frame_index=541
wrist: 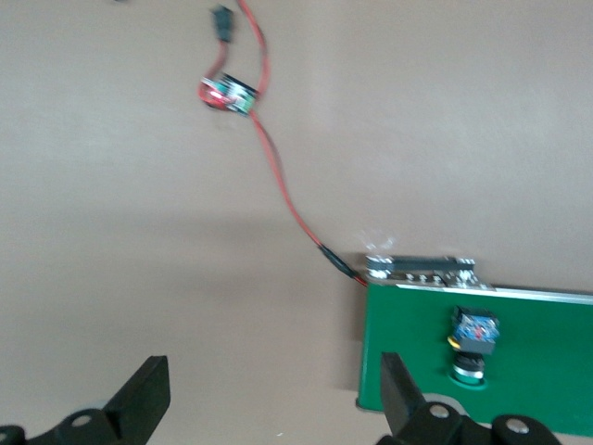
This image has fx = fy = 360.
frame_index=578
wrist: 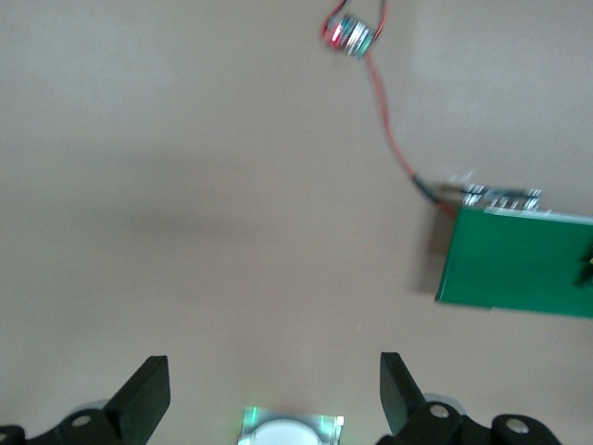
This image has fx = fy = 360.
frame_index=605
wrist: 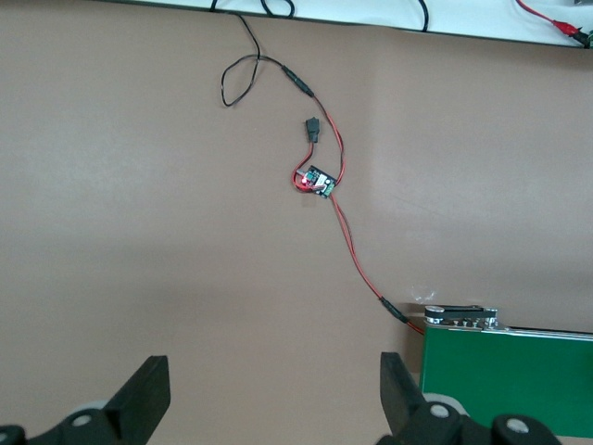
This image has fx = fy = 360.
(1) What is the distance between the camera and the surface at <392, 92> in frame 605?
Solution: 57.8 centimetres
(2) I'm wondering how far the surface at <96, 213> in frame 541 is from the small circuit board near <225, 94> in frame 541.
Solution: 24.3 centimetres
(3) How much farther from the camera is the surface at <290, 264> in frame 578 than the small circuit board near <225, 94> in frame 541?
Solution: 16.1 centimetres
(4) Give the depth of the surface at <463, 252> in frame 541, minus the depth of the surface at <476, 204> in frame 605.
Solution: -14.8 centimetres
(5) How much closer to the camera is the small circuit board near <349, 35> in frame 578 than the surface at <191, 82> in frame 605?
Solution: 9.1 centimetres
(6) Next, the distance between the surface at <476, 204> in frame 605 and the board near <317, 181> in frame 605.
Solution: 26.6 centimetres
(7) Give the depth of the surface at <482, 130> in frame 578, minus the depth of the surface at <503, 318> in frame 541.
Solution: 14.5 centimetres
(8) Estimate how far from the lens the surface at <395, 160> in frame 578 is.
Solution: 54.1 centimetres
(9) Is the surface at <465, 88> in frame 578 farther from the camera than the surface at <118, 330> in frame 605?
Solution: nope
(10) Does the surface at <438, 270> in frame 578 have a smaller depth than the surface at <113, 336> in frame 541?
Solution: nope
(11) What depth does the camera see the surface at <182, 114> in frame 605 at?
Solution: 57.5 centimetres
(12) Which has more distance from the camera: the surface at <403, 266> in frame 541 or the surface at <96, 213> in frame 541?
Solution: the surface at <96, 213> in frame 541
